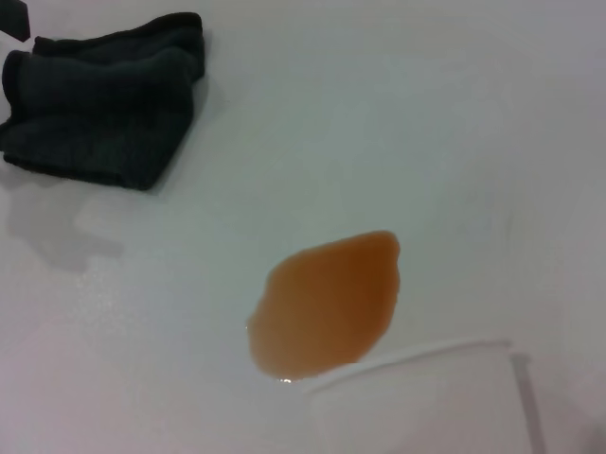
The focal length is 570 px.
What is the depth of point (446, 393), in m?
0.226
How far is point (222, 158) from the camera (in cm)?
29.9
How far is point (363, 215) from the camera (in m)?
0.269
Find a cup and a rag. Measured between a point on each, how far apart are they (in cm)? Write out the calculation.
Cup: pixel (417, 402), depth ≈ 22.6 cm
Rag: pixel (105, 99), depth ≈ 30.1 cm
Gap in the image plane ≈ 20.1 cm
Depth gap = 30.1 − 22.6 = 7.5 cm
Total distance = √(gap in the image plane² + depth gap²) = √(20.1² + 7.5²) = 21.5 cm
